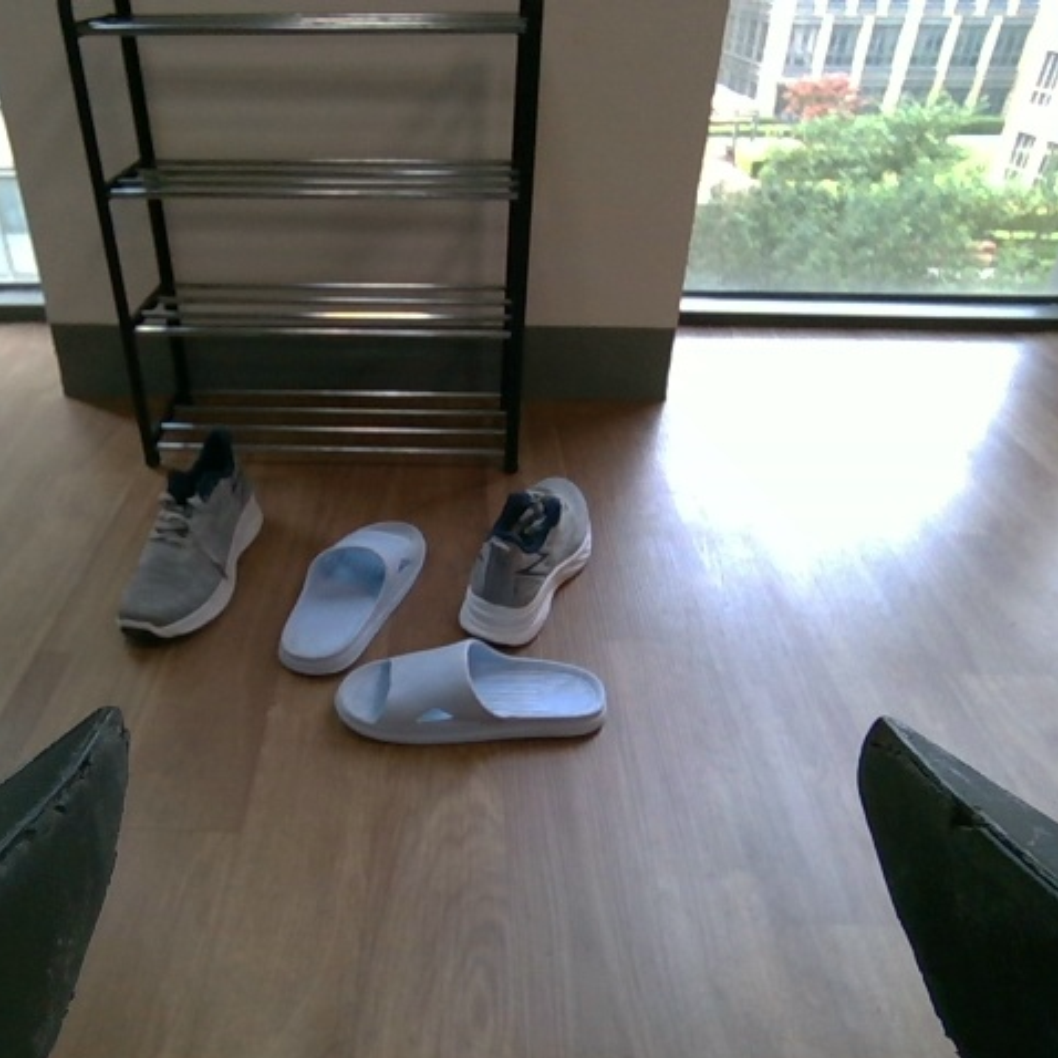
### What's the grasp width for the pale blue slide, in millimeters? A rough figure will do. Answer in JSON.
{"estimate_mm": 107}

